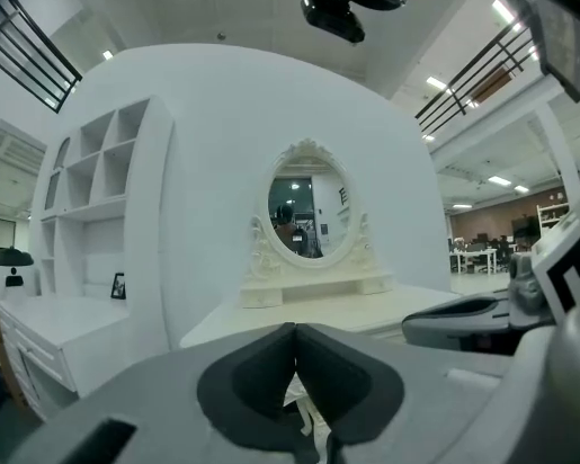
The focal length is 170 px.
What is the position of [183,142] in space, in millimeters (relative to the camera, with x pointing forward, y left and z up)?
(911, 669, 568)

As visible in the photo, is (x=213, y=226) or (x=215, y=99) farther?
(x=215, y=99)

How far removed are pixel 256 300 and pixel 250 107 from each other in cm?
116.6

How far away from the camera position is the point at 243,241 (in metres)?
0.864

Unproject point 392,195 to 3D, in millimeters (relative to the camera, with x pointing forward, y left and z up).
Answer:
(998, -663, 245)

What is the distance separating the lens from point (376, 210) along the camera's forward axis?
96.5 centimetres

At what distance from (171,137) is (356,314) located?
1392 mm

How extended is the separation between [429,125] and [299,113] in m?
3.918

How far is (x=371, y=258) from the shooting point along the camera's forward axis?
87.7cm

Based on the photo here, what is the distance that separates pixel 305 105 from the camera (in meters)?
1.036

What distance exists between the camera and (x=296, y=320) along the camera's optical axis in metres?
0.527

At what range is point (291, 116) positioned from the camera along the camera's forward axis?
1005 mm

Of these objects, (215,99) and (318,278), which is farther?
(215,99)

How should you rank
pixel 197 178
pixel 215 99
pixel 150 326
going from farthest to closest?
1. pixel 215 99
2. pixel 197 178
3. pixel 150 326

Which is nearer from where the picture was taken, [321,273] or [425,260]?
[321,273]

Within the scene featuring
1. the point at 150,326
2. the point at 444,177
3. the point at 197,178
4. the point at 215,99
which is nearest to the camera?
the point at 150,326

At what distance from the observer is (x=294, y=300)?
76.5 centimetres

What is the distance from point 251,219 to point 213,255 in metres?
0.275

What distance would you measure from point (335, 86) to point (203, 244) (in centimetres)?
150.6

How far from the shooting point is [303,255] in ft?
2.918

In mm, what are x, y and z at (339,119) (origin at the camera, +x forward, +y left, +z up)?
(1047, -338, 783)

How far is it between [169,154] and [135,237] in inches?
22.33

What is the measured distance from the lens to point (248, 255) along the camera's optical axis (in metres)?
0.856
